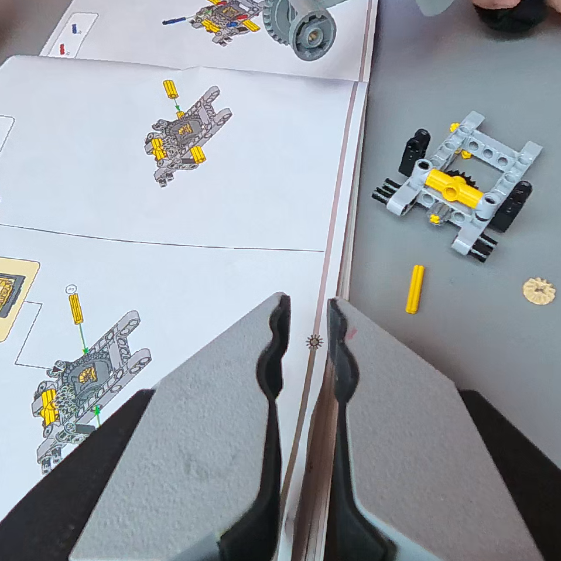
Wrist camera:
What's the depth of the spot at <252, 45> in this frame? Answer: approximately 0.301 metres
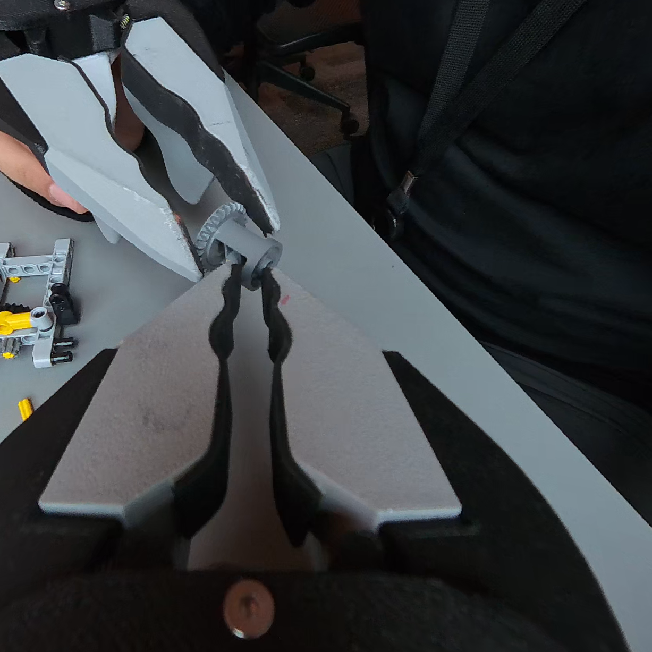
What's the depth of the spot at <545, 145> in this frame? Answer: approximately 0.249 metres
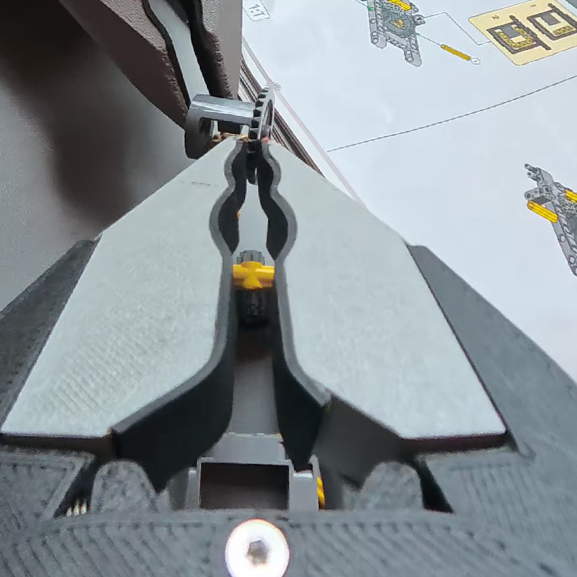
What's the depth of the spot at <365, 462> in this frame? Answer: approximately 0.074 metres
